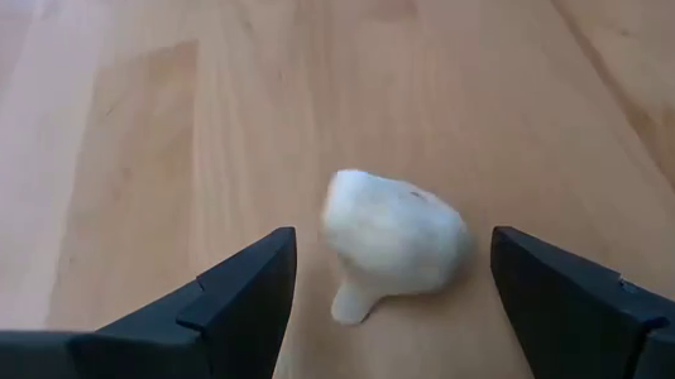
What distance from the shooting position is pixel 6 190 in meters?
0.166

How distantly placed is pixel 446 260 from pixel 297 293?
4.4 centimetres

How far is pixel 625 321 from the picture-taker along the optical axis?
0.197ft

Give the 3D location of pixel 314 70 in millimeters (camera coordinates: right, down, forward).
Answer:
(-9, -46, 156)

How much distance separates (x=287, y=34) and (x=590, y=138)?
11.9 centimetres

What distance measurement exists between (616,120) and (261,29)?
0.138 metres

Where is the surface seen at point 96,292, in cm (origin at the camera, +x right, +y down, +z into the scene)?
(-7.6, 3.3, 13.4)

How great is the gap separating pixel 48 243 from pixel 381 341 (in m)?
0.122

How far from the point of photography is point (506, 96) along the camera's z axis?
0.424 ft

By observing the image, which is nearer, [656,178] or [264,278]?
[264,278]

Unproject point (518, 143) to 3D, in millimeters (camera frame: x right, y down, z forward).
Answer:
(55, -14, 121)

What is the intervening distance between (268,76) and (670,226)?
5.45 inches

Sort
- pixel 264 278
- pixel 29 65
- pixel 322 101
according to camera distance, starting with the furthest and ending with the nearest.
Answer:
pixel 29 65, pixel 322 101, pixel 264 278

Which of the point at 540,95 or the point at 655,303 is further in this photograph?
the point at 540,95

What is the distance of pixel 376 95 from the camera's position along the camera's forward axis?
143 mm

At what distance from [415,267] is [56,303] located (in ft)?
0.382

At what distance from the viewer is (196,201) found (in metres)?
0.141

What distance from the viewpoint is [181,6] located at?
19.7 centimetres

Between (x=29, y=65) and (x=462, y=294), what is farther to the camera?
(x=29, y=65)

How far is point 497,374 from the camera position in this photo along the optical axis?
9.5 centimetres

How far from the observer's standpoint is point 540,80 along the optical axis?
12.9 cm

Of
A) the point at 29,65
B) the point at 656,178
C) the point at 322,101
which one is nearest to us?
the point at 656,178

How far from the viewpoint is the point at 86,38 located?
0.203m
